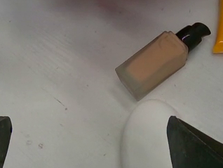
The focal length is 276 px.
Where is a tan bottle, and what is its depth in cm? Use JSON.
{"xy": [156, 65], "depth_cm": 26.4}
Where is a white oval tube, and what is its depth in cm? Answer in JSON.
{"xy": [152, 157], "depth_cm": 24.2}
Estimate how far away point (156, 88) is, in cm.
28.7
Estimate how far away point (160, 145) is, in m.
0.245
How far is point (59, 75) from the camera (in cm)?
32.0
